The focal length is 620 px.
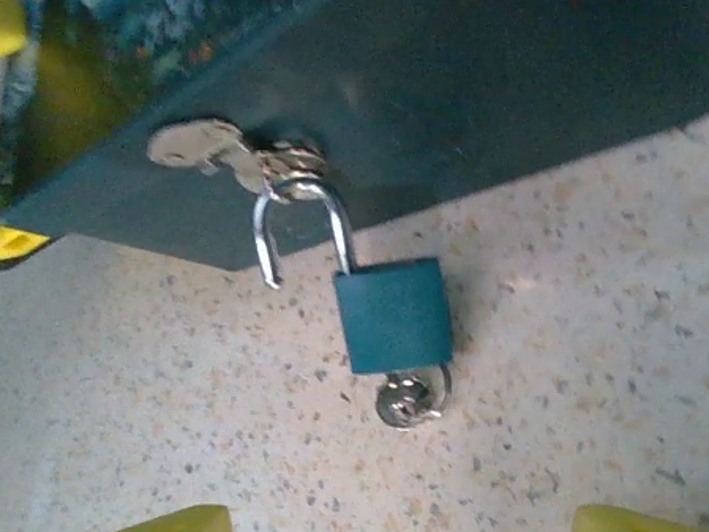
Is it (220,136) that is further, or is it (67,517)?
(67,517)

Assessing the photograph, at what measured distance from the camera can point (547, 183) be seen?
0.14 metres

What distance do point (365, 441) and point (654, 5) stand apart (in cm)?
11.7

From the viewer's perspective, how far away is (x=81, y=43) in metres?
0.14

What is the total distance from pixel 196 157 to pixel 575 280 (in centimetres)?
8.2

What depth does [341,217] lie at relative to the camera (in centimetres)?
13.8

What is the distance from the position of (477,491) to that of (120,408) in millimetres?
172

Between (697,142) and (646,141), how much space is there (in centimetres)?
1.0

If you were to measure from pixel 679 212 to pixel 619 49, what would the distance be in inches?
1.47

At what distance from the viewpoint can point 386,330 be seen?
137 millimetres

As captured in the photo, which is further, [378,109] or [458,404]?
[458,404]

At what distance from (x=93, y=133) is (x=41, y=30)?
0.189 feet

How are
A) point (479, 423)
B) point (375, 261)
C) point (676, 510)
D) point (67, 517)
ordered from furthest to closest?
point (67, 517)
point (375, 261)
point (479, 423)
point (676, 510)

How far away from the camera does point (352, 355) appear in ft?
0.46

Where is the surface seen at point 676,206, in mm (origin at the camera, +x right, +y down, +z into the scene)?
(63, -12, 117)

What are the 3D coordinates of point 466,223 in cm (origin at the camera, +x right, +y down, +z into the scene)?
(2.8, -1.0, 15.2)

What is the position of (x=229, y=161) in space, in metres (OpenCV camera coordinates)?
(-0.025, -0.021, 0.130)

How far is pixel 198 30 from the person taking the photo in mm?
107

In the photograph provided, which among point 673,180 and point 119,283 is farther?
point 119,283

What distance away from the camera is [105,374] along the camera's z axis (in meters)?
0.27

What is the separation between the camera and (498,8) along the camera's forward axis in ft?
0.29

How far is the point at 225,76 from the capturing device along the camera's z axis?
4.10 inches

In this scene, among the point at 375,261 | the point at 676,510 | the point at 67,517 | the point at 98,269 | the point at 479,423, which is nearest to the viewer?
the point at 676,510
